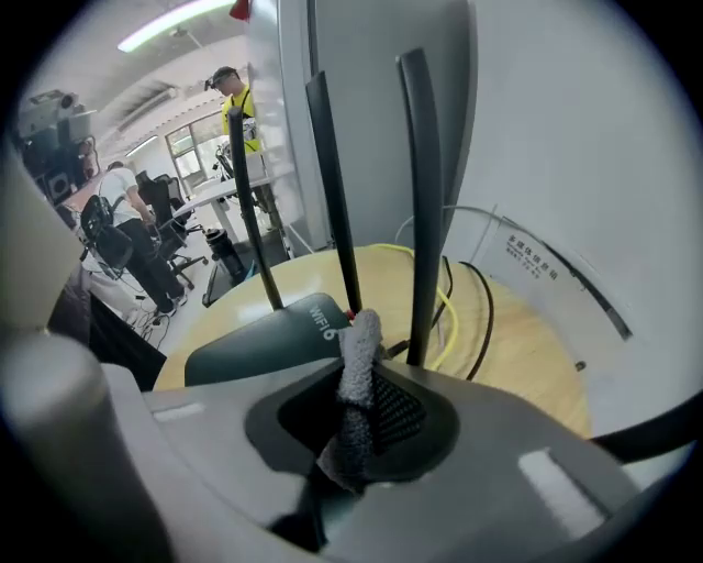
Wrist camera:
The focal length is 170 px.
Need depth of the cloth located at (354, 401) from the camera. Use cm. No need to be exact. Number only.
8

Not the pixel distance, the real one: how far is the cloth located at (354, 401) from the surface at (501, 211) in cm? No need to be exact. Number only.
35

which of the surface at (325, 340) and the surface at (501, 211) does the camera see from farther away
surface at (501, 211)

